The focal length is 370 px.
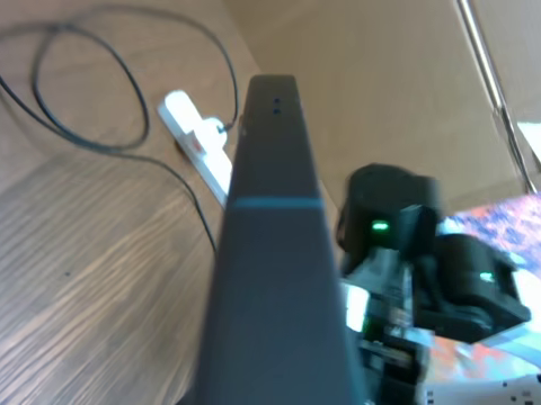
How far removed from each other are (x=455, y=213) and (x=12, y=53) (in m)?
0.960

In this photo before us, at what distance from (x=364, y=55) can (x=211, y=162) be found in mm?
463

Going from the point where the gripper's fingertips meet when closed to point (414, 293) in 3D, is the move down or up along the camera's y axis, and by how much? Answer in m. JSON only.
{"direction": "down", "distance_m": 0.038}

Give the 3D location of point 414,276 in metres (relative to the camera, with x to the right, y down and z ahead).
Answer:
(0.114, 0.058, 0.288)

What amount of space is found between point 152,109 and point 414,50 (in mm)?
568

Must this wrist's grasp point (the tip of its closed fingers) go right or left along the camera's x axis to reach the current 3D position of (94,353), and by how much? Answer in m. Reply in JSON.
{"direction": "left", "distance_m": 0.181}

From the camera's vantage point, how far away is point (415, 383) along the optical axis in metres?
0.246

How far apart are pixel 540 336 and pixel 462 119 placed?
25.63 inches

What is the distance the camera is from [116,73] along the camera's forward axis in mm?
515

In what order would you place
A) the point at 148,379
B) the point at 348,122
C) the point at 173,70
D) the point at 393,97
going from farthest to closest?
the point at 348,122, the point at 393,97, the point at 173,70, the point at 148,379

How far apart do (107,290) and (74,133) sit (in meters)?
0.189

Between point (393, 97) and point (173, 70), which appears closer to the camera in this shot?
point (173, 70)

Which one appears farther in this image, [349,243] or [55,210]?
[55,210]

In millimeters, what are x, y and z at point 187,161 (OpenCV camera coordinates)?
(-131, -65, 580)

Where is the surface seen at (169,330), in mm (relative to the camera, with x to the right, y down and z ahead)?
(-126, 160, 458)

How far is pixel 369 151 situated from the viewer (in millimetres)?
922

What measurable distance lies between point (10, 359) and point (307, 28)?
0.875 m

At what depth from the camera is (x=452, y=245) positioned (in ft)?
0.983

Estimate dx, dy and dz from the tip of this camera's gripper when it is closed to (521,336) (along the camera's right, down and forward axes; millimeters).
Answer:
(200, 73, 191)

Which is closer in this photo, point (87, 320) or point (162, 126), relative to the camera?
point (87, 320)

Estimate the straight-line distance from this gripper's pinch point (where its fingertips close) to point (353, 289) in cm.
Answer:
11.4

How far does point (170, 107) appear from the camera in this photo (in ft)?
1.810

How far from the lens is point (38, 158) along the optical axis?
1.280ft

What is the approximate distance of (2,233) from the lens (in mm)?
341

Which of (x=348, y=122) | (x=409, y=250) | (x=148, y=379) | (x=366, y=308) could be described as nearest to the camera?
(x=366, y=308)

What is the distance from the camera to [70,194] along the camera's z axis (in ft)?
1.335

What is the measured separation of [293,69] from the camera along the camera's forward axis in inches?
34.41
